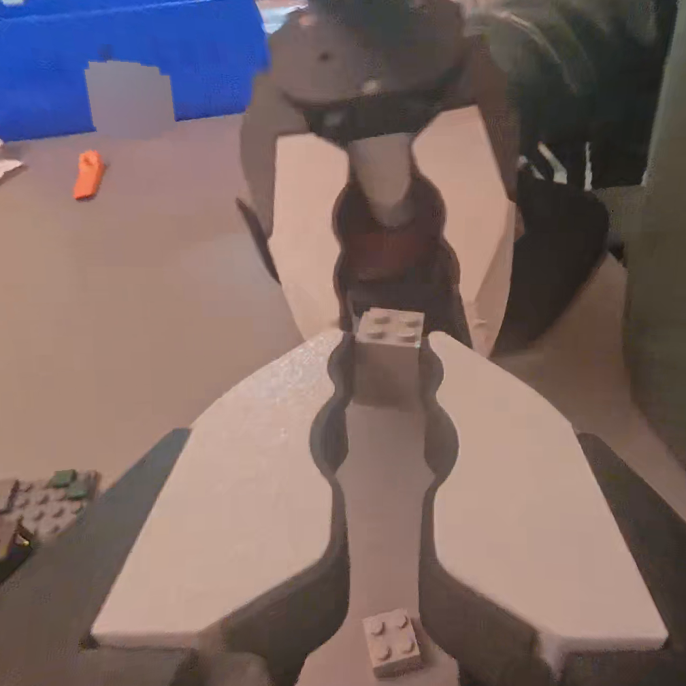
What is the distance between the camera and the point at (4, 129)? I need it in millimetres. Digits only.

578

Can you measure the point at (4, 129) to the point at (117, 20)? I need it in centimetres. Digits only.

15.7

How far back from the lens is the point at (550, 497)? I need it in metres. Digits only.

0.078

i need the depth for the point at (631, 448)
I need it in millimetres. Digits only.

231

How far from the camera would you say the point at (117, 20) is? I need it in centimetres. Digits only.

53.1

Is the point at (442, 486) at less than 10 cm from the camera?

Yes

